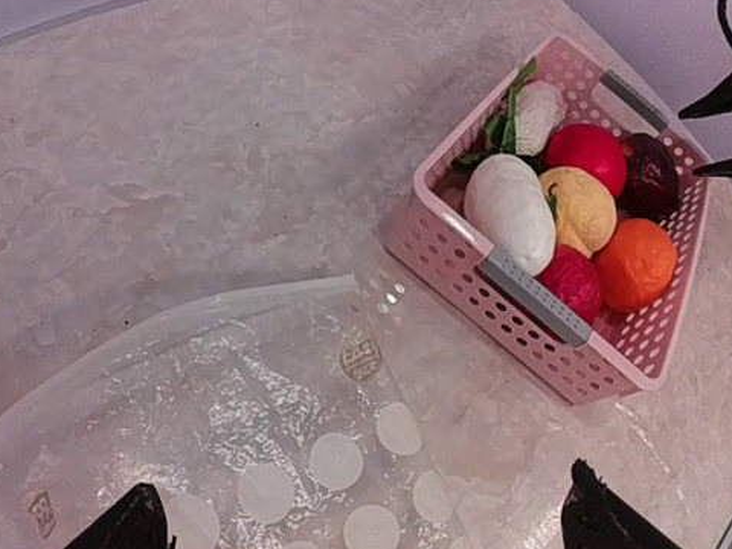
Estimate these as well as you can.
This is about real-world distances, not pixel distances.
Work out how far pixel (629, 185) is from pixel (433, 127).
18.3 cm.
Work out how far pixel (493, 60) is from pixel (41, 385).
52.0 cm.
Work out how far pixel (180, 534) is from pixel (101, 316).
13.9 cm.
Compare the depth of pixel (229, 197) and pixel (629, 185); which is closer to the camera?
Pixel (229, 197).
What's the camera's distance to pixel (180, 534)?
25.2 cm.
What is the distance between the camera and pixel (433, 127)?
46.3 cm.
